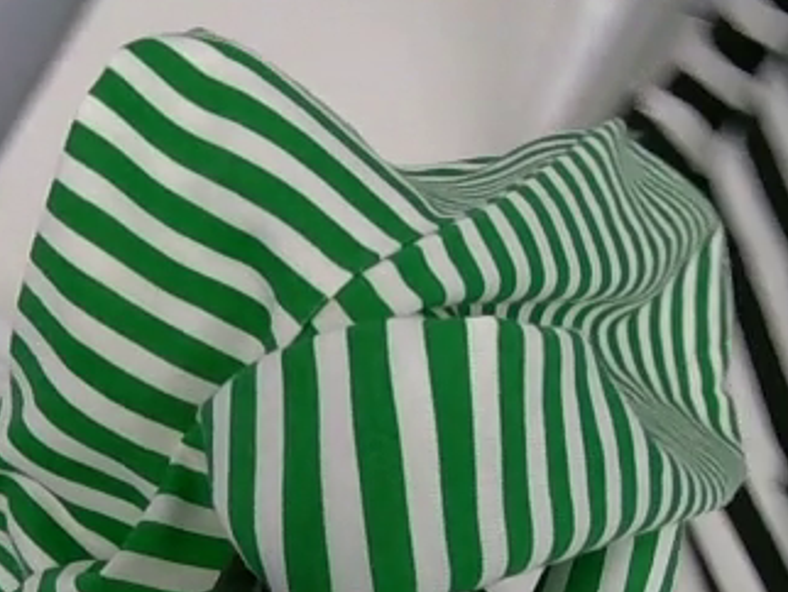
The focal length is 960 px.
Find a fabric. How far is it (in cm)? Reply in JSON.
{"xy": [360, 377], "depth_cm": 11.8}
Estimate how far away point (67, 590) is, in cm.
14.4
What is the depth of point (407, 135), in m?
0.604
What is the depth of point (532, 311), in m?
0.141
